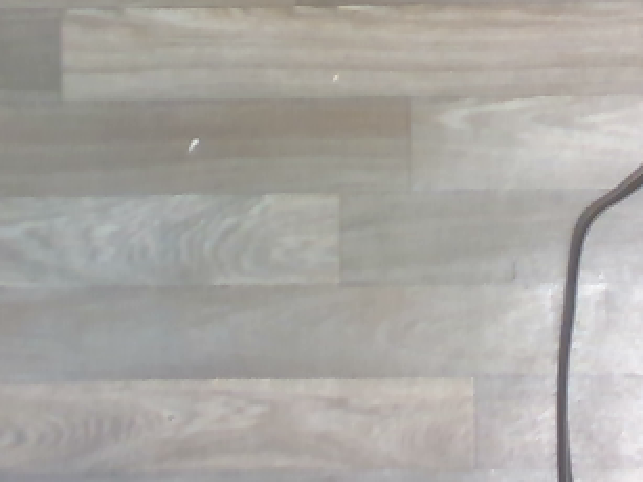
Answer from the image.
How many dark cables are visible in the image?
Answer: One cable
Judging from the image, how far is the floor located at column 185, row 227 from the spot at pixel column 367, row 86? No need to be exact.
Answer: 16 centimetres.
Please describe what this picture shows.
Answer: The picture shows a wood-patterned plank surface with a few small pale specks on it and a dark cable running along the right side.
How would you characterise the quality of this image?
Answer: The image is somewhat soft and grainy, with a washed-out appearance.
